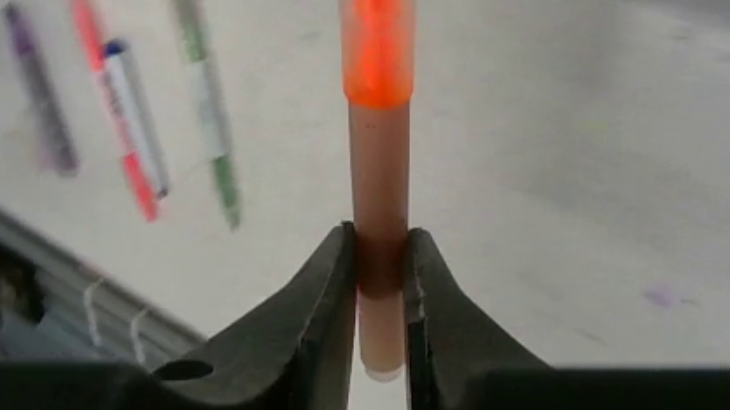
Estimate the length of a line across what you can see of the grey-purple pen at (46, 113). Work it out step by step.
True span ≈ 10.0 cm
Endpoints: (11, 5), (67, 174)
Apparent span = √((67 − 11)² + (174 − 5)²) = 178 px
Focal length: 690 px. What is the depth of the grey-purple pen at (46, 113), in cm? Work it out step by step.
Distance = focal length × true span / apparent span = 690 × 10.0 / 178 = 38.8 cm
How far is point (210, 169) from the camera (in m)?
0.345
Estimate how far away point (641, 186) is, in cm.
22.9
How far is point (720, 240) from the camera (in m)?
0.224
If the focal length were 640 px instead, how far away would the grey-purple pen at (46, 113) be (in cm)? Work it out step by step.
Distance = focal length × true span / apparent span = 640 × 10.0 / 178 = 36.0 cm
